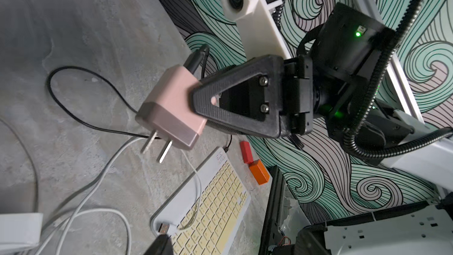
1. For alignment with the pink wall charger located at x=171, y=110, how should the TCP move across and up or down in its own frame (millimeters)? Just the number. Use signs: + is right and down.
-42, -34
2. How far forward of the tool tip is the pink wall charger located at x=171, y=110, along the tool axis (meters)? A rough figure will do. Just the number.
0.07
